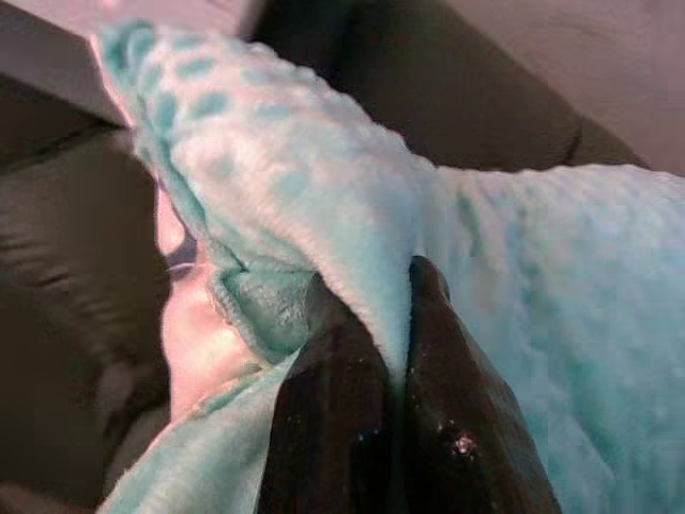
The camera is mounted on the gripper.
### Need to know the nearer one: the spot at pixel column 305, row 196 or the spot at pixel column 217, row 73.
the spot at pixel column 305, row 196

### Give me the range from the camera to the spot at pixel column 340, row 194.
8.4 cm

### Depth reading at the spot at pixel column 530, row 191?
17.3 cm

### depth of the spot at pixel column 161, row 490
6.9 cm

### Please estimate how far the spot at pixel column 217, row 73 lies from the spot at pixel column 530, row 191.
12.3 cm

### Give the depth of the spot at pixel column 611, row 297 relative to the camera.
14.7 cm

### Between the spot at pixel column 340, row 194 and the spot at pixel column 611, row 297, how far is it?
11.3 cm

